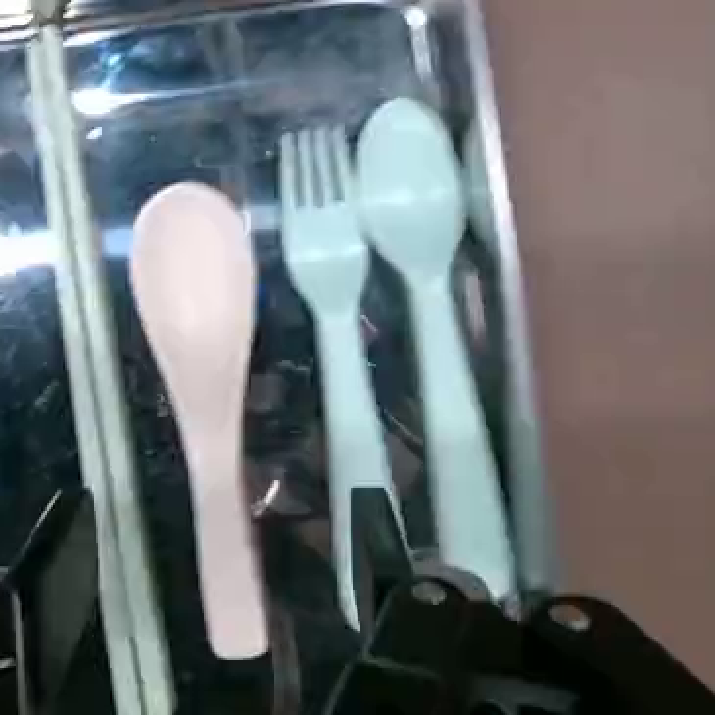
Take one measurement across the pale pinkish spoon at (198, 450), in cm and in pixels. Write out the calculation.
Real size ~ 13.9 cm
Edge pixels: (189, 182), (204, 613)
Size in the image = sqrt((204 - 189)**2 + (613 - 182)**2) = 431 px
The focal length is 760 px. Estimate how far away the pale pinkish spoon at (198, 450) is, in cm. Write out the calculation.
Distance from the camera = focal length * real size / size in the image = 760 * 13.9 / 431 = 24.5 cm
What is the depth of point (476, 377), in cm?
24.2
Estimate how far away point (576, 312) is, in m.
0.247
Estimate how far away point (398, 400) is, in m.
0.245
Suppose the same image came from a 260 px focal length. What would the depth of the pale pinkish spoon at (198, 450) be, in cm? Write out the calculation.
Distance from the camera = focal length * real size / size in the image = 260 * 13.9 / 431 = 8.4 cm
